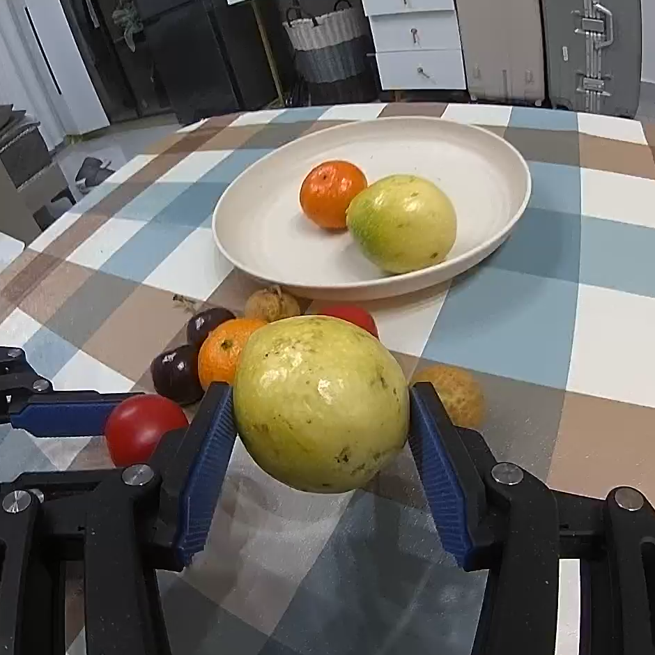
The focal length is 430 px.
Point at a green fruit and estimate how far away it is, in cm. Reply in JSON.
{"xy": [321, 398], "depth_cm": 10.5}
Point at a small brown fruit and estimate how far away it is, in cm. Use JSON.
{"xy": [465, 402], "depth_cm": 14.8}
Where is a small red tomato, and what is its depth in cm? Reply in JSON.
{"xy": [139, 421], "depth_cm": 14.7}
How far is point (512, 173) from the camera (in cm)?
26.5
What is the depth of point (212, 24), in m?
2.02
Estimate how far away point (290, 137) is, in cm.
44.9
